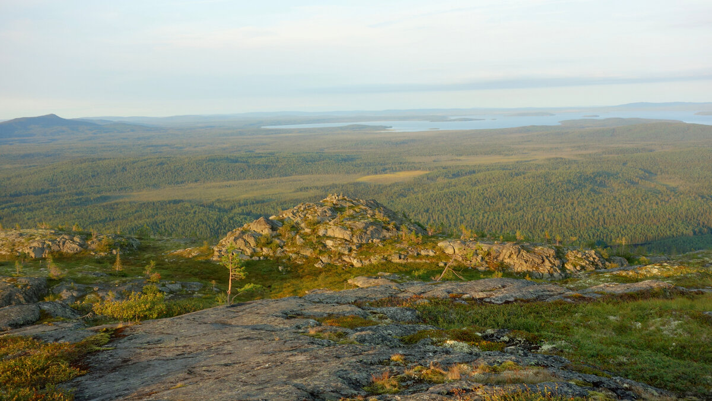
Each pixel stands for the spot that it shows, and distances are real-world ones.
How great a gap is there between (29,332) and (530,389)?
1496 inches

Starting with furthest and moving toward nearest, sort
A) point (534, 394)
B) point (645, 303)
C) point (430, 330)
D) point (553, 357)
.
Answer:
point (645, 303) > point (430, 330) > point (553, 357) > point (534, 394)

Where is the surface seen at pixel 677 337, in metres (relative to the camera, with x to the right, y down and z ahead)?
(24.85, 10.58, 28.62)

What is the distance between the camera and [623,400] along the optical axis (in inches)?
671

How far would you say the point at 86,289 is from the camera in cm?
6319

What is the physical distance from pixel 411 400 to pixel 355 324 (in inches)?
651

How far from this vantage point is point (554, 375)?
1964 centimetres

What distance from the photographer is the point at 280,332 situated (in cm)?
3066

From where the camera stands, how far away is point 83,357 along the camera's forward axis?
83.3ft

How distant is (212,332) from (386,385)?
18.9 metres

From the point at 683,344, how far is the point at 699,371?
6201 mm

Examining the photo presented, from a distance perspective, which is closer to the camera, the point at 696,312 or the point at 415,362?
the point at 415,362

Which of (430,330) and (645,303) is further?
(645,303)

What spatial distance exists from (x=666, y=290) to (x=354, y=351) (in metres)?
39.8

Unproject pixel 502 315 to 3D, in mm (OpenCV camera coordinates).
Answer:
(14404, 11290, 36375)

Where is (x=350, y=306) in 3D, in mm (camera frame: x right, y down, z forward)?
(-550, 11525, 40469)

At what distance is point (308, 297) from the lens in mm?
47125

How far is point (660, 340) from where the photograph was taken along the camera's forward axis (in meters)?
28.7

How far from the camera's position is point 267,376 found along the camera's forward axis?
67.5 ft

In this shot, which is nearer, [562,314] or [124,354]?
[124,354]

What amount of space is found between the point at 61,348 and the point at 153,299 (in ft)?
62.2

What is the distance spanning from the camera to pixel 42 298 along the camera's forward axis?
57.6m

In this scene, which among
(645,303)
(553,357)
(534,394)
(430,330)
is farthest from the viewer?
(645,303)
